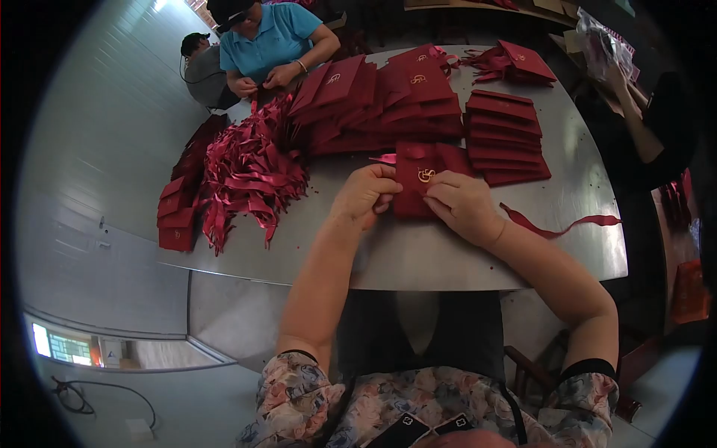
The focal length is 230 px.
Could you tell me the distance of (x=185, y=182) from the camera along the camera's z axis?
58.7 cm

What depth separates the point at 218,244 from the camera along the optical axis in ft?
1.670

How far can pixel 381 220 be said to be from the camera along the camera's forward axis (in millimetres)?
419

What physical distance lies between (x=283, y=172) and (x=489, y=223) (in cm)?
41.0

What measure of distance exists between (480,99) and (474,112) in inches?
1.96

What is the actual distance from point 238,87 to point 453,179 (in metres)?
0.816

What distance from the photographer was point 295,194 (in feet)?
1.546

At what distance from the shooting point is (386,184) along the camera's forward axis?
1.087 feet

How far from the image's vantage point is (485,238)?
0.934 feet

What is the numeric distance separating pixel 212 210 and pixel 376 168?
47.3 cm

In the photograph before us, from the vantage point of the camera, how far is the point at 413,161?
0.362 m

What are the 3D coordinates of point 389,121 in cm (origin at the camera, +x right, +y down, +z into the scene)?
(3.7, -19.8, 35.6)

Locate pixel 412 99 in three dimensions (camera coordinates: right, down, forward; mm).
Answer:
(77, -236, 338)

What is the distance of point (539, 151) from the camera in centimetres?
31.0

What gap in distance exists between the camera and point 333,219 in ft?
1.047

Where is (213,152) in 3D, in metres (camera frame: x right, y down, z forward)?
(-0.452, -0.250, 0.532)

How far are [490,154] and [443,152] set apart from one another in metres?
0.086
